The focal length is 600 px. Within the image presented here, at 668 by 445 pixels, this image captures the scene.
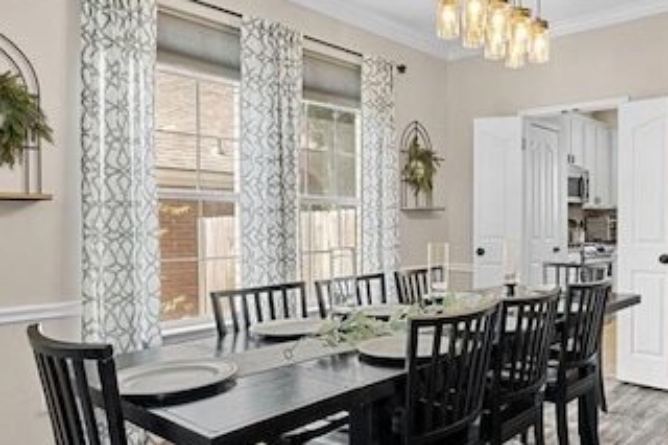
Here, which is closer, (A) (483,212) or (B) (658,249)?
(B) (658,249)

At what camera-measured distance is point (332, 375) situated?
192cm

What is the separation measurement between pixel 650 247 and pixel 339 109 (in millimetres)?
2587

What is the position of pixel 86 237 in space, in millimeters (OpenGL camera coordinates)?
(-1189, -76, -3276)

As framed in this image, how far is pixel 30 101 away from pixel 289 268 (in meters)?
1.71

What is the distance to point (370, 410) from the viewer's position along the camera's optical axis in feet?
5.98

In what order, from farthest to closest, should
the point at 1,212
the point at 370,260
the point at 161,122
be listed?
the point at 370,260
the point at 161,122
the point at 1,212

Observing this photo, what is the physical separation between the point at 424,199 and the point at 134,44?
8.77 ft

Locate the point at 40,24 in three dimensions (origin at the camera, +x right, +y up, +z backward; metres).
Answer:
(-1.39, 0.97, -3.28)

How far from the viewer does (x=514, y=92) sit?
16.7 feet

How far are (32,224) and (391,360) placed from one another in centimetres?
209

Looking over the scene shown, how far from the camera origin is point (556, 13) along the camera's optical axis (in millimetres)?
4510

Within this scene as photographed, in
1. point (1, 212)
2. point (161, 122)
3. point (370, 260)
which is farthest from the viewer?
point (370, 260)

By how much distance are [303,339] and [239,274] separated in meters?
1.64

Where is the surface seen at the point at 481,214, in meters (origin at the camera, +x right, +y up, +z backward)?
(1.34, 0.07, -5.21)

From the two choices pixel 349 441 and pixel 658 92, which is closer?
pixel 349 441

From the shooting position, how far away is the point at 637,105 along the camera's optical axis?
13.7 feet

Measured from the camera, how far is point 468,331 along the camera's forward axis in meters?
1.96

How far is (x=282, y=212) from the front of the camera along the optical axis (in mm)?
4083

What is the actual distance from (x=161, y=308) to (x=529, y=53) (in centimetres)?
250

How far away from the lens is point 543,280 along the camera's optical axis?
5.54 m

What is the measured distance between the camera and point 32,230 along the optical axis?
10.6 feet

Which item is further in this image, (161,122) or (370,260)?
(370,260)
